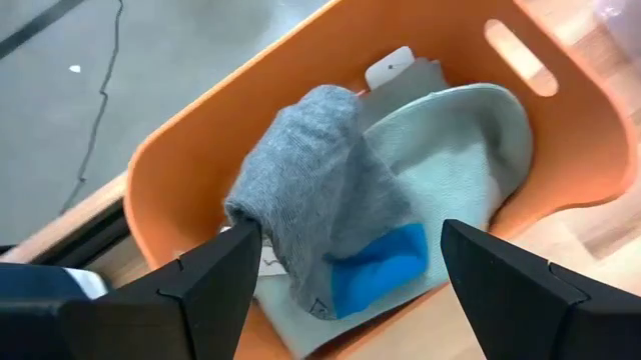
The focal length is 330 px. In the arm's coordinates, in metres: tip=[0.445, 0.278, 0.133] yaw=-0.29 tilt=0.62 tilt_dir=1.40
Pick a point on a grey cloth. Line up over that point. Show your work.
Grey cloth: pixel (316, 188)
Going straight down, the gripper lands at: (353, 247)
Offset right in the image ≈ -0.013 m
Offset up in the image ≈ 0.019 m
Image right, in the arm's axes = (cos(yaw), sin(yaw)) = (cos(-0.29), sin(-0.29)) = (0.958, -0.286)
Image up, in the arm's axes = (-sin(yaw), cos(yaw)) = (0.286, 0.958)
Move = offset right · image right + offset up · image up = -0.013 · (0.958, -0.286) + 0.019 · (0.286, 0.958) = (-0.007, 0.022) m
Target = tip + move = (0.445, 0.278) + (-0.007, 0.022) = (0.438, 0.300) m
Distance to move = √((-0.007)² + 0.022²) = 0.023 m
Lined up already (within 0.02 m)? 0.023 ≥ 0.02, so no
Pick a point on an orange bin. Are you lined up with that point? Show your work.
Orange bin: pixel (187, 159)
Going straight down, the gripper lands at: (353, 247)
Offset right in the image ≈ -0.082 m
Offset up in the image ≈ 0.043 m
Image right, in the arm's axes = (cos(yaw), sin(yaw)) = (cos(-0.29), sin(-0.29)) = (0.958, -0.286)
Image up, in the arm's axes = (-sin(yaw), cos(yaw)) = (0.286, 0.958)
Move = offset right · image right + offset up · image up = -0.082 · (0.958, -0.286) + 0.043 · (0.286, 0.958) = (-0.066, 0.065) m
Target = tip + move = (0.445, 0.278) + (-0.066, 0.065) = (0.379, 0.343) m
Distance to move = √((-0.066)² + 0.065²) = 0.093 m
Lined up (within 0.02 m)? 0.093 ≥ 0.02, so no
